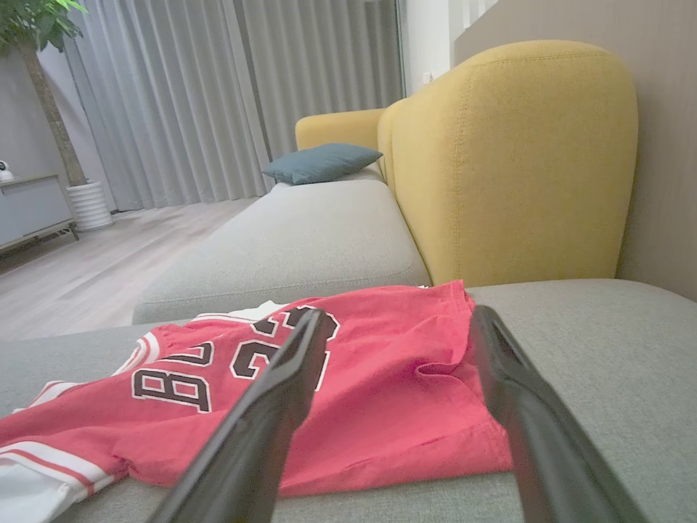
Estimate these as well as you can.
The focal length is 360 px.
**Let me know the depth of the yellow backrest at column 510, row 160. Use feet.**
Around 1.7 feet

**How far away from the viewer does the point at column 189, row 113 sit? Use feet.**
Around 12.1 feet

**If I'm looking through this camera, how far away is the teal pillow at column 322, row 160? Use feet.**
Around 5.8 feet

